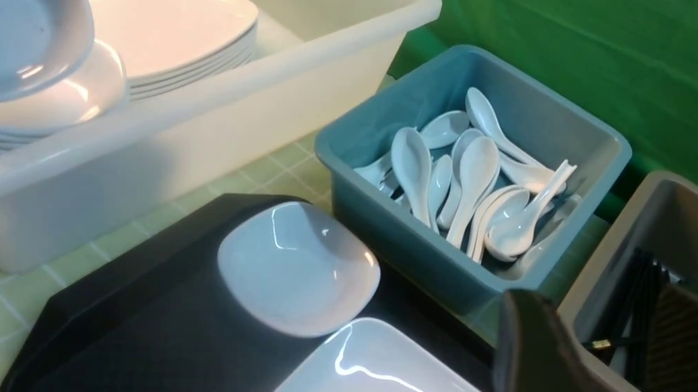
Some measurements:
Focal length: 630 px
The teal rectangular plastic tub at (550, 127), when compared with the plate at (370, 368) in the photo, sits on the right.
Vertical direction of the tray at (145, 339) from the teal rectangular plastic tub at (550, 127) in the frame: down
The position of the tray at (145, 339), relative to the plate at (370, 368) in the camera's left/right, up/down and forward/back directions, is 16.8 cm to the left, 2.6 cm up and 1.2 cm back.
